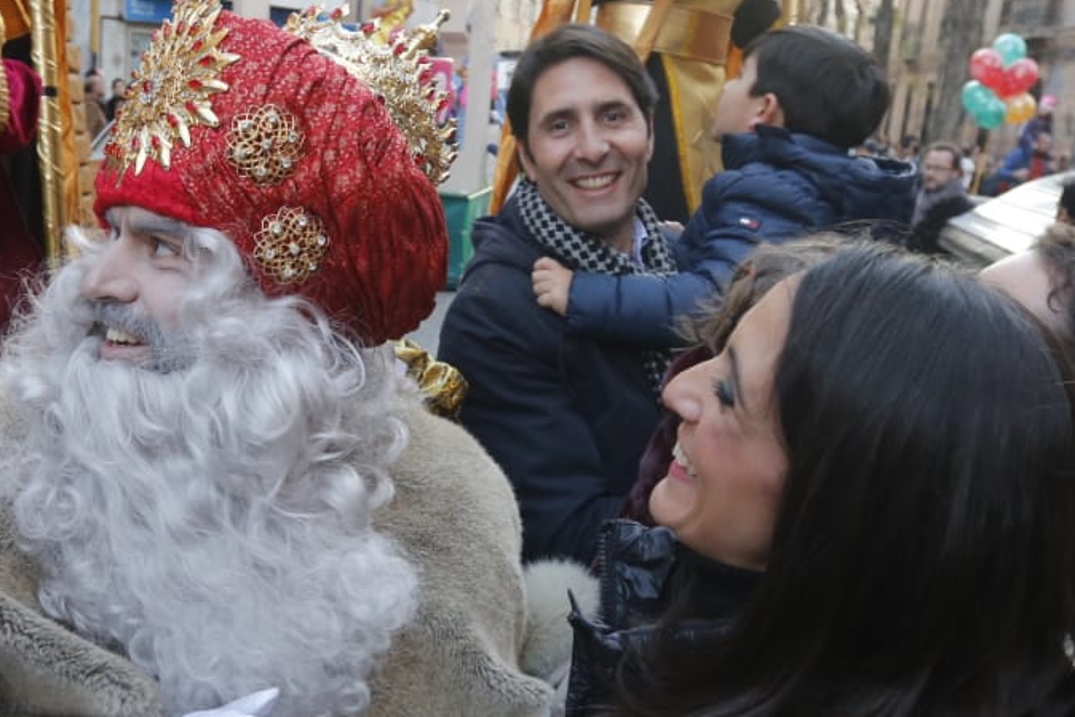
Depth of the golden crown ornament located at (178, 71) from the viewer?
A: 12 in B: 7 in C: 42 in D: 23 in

C

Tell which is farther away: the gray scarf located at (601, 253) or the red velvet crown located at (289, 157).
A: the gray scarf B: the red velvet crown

A

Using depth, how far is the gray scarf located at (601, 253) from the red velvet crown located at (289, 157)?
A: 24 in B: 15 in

A

